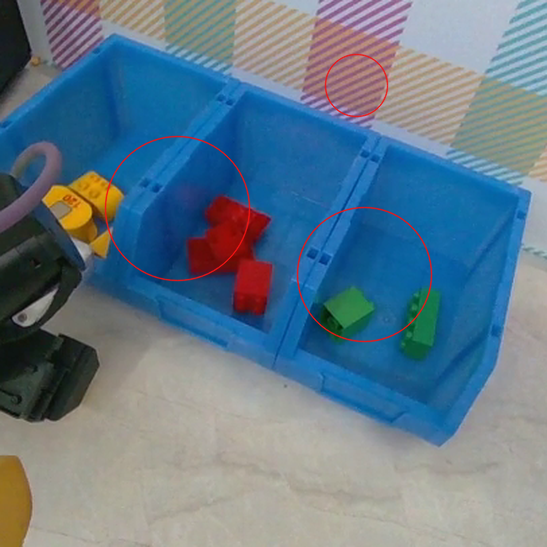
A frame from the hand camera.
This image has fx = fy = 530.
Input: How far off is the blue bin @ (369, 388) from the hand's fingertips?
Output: 33.9 cm
